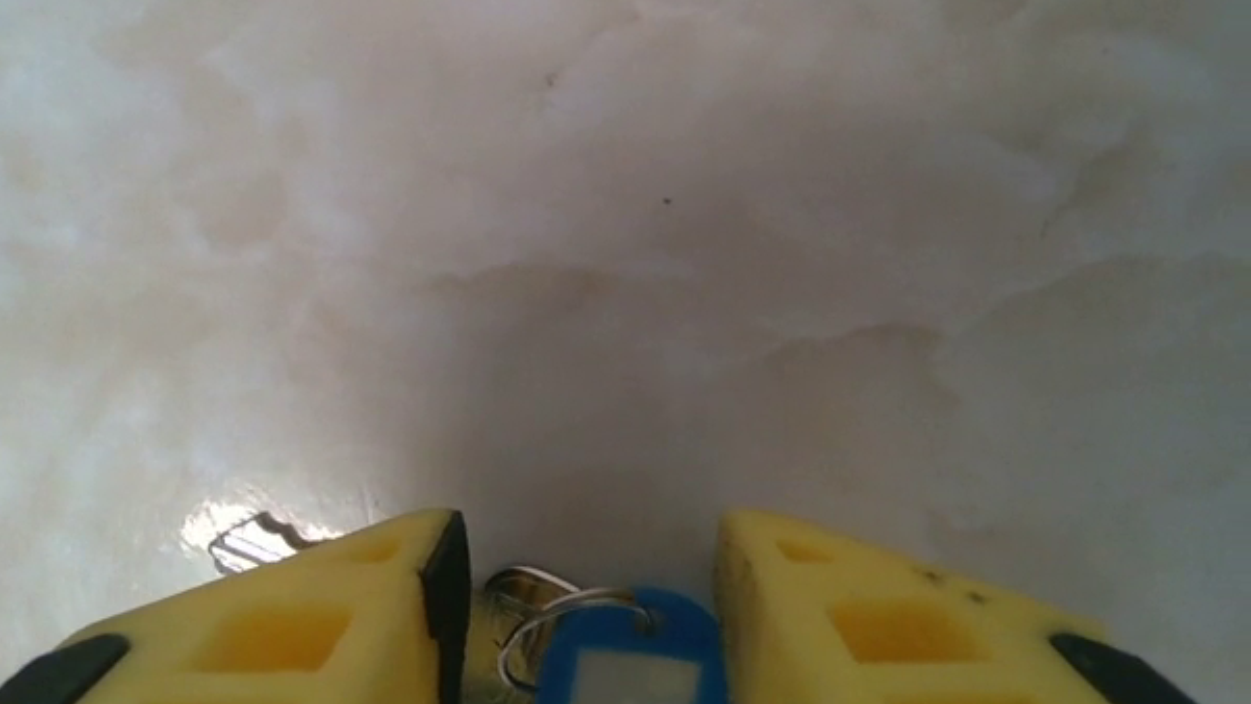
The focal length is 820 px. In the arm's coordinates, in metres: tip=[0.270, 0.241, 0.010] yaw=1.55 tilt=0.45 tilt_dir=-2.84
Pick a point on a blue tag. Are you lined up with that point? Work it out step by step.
Blue tag: pixel (640, 682)
Where the gripper would land: (593, 541)
Gap right in the picture ≈ 0.005 m
Gap up in the picture ≈ -0.016 m
Picture right, in the arm's axes = (cos(yaw), sin(yaw)) = (cos(1.55), sin(1.55)) = (0.021, 1.000)
Picture up, in the arm's axes = (-sin(yaw), cos(yaw)) = (-1.000, 0.021)
Move = gap right × picture right + gap up × picture up = 0.005 × (0.021, 1.000) + (-0.016) × (-1.000, 0.021) = (0.016, 0.005) m
Goal = tip + move = (0.270, 0.241) + (0.016, 0.005) = (0.286, 0.246) m
Distance to move = √(0.016² + 0.005²) = 0.017 m
Lined up (within 0.02 m)? 0.017 < 0.02, so yes
